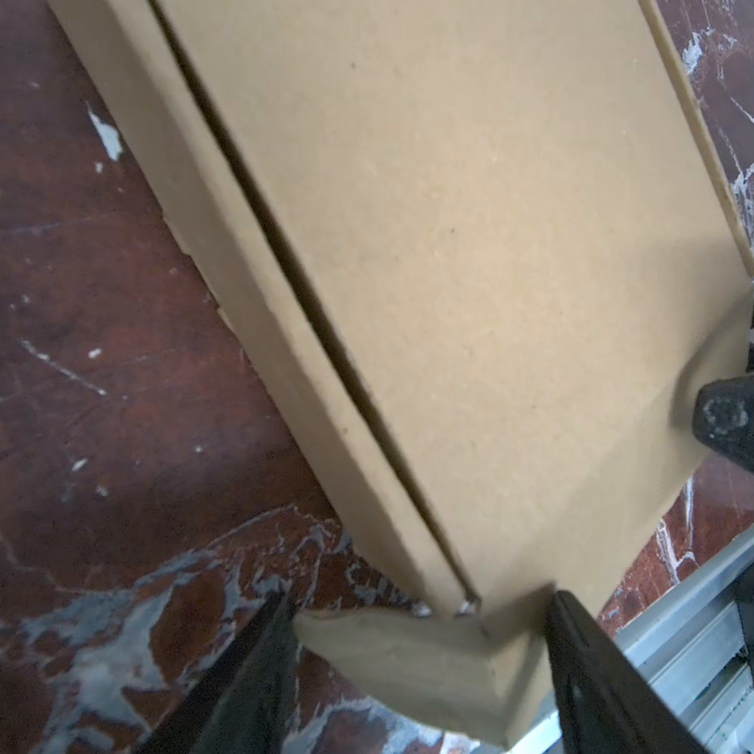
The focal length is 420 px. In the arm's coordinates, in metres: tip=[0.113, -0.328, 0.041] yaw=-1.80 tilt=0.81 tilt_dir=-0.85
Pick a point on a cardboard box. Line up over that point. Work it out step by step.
Cardboard box: pixel (438, 184)
Going straight down, the gripper lands at: (365, 577)
Offset right in the picture: about -0.008 m, ignoring height (the point only appears right of the landing spot because of the viewpoint)
Offset up in the picture: about 0.084 m
Picture right, in the arm's axes = (cos(yaw), sin(yaw)) = (cos(-1.80), sin(-1.80)) = (-0.227, -0.974)
Picture up, in the arm's axes = (-sin(yaw), cos(yaw)) = (0.974, -0.227)
Move = offset right * picture right + offset up * picture up = -0.008 * (-0.227, -0.974) + 0.084 * (0.974, -0.227) = (0.084, -0.011) m
Target = tip + move = (0.113, -0.328) + (0.084, -0.011) = (0.197, -0.339) m
Distance to move = sqrt(0.084^2 + (-0.011)^2) = 0.085 m
Lined up before moving (within 0.02 m)? 0.085 >= 0.02, so no
